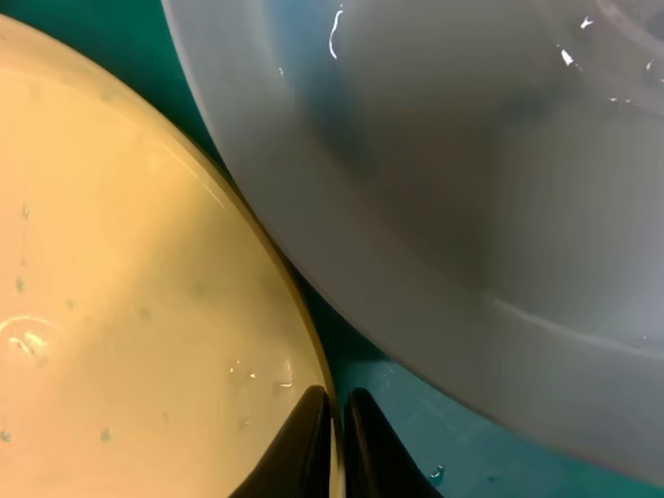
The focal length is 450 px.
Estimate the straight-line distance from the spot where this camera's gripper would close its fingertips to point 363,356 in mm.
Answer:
19

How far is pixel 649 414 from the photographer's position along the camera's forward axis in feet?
0.264

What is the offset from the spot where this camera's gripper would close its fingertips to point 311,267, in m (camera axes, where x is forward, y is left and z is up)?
(-0.009, 0.004, 0.031)

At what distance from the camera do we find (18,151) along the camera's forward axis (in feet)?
0.357

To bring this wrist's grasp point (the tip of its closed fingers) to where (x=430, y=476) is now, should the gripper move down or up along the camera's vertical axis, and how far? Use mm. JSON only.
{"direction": "down", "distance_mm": 26}

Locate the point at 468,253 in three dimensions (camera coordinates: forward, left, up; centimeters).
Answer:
(9.1, -2.8, -0.1)

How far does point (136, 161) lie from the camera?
10.3 cm

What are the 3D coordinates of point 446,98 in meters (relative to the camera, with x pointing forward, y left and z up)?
(0.087, -0.022, 0.029)

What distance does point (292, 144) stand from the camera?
0.294 feet

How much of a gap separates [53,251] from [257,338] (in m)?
0.058

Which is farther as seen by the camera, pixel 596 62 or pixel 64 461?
pixel 64 461

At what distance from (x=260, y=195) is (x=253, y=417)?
0.063 metres

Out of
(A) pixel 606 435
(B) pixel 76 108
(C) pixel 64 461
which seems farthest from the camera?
(C) pixel 64 461

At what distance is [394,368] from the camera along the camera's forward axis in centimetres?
11.1

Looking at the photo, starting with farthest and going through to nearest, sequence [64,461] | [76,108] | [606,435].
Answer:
[64,461]
[76,108]
[606,435]

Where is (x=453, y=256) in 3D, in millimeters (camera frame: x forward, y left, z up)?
(92, -25, -2)

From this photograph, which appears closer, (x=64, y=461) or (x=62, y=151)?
(x=62, y=151)

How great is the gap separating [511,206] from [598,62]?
0.029 meters

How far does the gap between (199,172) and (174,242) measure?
0.019 m

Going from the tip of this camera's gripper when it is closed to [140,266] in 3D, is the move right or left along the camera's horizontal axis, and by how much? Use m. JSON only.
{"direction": "left", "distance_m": 0.048}

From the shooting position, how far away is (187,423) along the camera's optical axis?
0.401 feet

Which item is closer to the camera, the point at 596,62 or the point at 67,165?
the point at 596,62

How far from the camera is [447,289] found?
0.297ft

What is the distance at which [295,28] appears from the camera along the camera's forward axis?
0.291 ft

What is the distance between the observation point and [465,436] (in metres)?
0.114

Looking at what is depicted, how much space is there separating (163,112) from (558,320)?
9.5cm

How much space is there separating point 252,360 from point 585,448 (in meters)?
0.073
